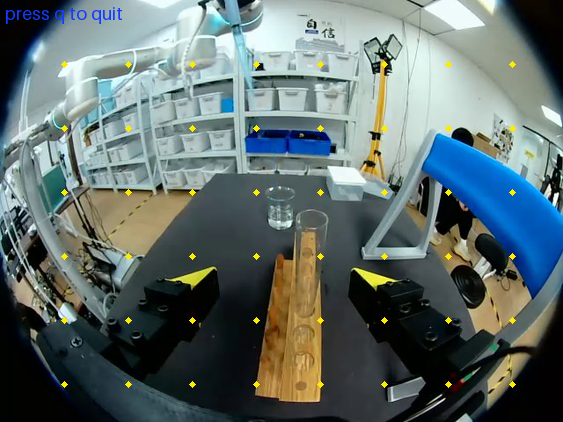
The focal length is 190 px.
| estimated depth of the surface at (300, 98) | 5 ft. |
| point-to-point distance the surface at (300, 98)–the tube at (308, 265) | 6 ft. |
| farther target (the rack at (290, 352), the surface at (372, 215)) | The surface at (372, 215). |
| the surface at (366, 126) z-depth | 7 ft. |
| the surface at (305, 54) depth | 4 ft. |
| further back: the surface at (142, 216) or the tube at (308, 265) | The surface at (142, 216). |
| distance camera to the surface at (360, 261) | 1 ft. |
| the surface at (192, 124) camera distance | 7 ft. |
